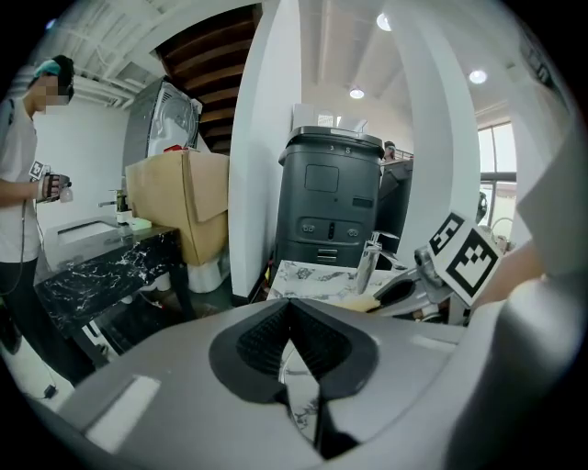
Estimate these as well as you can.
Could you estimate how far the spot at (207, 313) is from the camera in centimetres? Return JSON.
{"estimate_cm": 70.8}
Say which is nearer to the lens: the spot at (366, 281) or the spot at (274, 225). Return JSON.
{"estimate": "spot at (366, 281)"}
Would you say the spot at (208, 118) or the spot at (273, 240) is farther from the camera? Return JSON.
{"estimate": "spot at (208, 118)"}
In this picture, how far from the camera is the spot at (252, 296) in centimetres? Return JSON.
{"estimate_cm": 82.5}
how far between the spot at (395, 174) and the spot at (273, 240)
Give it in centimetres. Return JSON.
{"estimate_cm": 105.0}
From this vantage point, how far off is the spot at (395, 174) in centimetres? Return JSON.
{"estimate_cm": 77.2}
